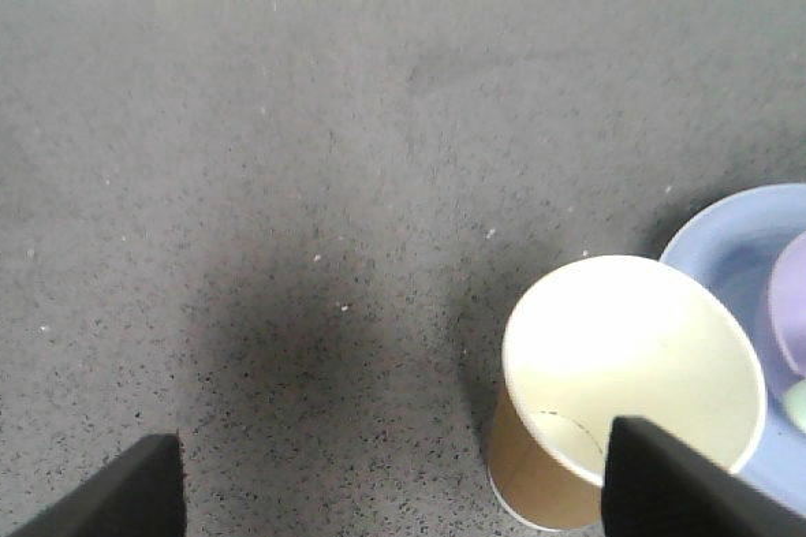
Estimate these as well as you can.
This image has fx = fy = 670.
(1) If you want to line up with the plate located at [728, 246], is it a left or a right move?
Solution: Right
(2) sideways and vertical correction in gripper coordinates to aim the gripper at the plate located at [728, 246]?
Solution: 199 mm right, then 44 mm down
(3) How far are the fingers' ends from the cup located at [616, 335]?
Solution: ~179 mm
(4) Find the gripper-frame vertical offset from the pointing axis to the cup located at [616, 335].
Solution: 42 mm down
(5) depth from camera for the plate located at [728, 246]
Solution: ~392 mm
